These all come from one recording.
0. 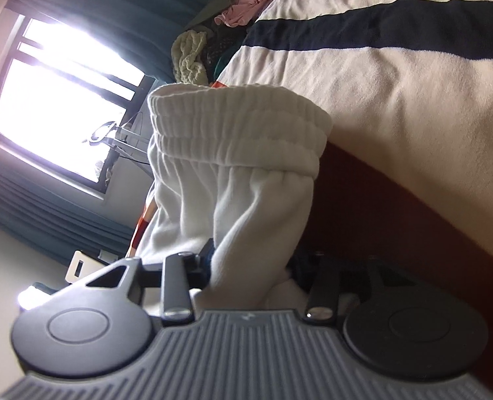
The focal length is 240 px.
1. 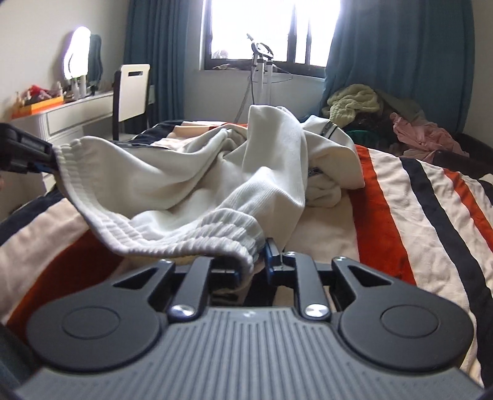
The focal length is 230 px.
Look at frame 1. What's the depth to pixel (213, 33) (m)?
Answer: 1.782 metres.
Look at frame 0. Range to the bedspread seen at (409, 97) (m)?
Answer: 0.146 metres.
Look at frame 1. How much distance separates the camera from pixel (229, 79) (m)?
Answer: 1.847 metres.
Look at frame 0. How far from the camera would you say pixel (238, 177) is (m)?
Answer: 0.109 metres.
